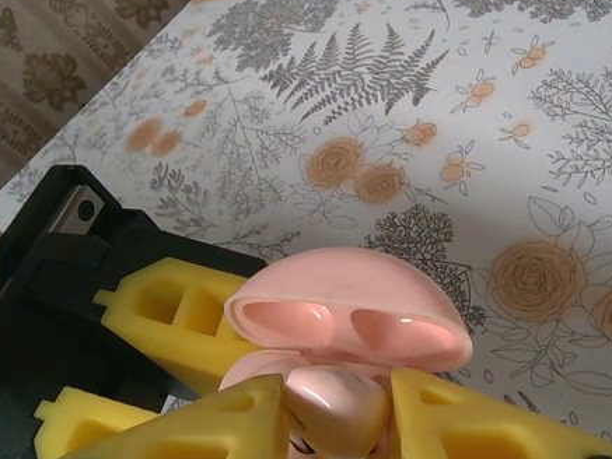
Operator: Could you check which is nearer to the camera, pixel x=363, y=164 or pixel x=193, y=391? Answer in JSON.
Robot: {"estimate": "pixel x=193, y=391"}
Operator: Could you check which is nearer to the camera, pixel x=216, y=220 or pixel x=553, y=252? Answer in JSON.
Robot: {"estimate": "pixel x=553, y=252"}
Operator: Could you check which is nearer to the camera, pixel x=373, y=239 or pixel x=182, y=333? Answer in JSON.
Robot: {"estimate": "pixel x=182, y=333"}
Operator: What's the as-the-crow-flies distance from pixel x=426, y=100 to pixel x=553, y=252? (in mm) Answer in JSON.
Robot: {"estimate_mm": 134}
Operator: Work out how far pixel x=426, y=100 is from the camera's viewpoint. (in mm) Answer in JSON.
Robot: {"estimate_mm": 330}
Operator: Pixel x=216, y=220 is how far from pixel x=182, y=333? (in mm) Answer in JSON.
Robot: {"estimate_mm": 248}
